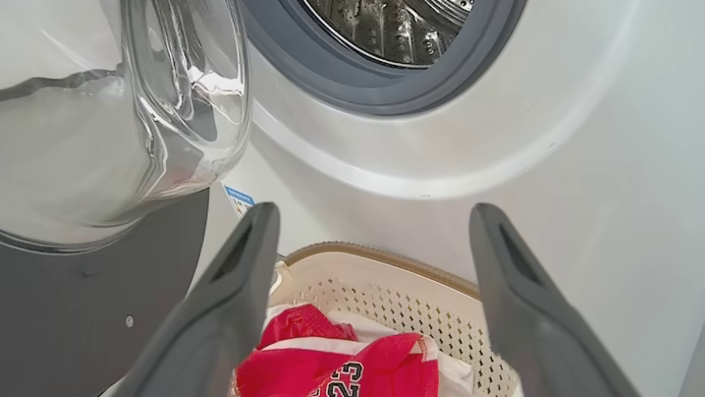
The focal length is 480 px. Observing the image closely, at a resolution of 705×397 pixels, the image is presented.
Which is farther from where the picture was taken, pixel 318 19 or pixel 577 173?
pixel 318 19

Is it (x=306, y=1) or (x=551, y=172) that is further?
(x=306, y=1)

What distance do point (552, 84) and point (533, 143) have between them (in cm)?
4.8

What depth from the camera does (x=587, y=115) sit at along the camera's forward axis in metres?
0.30

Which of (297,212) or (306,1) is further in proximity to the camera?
(297,212)

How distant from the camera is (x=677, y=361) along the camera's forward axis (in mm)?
382

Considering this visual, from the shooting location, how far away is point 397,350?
0.46m

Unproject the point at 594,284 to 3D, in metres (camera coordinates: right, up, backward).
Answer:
(0.188, -0.066, -0.384)

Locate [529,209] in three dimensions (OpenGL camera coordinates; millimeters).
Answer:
(136, -8, -375)

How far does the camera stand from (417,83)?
383 mm

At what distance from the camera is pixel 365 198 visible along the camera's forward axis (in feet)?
1.66

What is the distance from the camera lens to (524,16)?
29.8 centimetres

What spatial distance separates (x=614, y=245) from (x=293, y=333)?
313 mm

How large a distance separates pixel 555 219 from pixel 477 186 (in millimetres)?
65

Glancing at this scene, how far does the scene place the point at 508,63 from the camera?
12.89 inches

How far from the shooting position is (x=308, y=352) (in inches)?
19.53

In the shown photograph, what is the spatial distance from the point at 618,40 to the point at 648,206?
114mm

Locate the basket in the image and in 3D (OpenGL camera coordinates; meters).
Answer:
(400, 282), at (0.051, -0.089, -0.536)
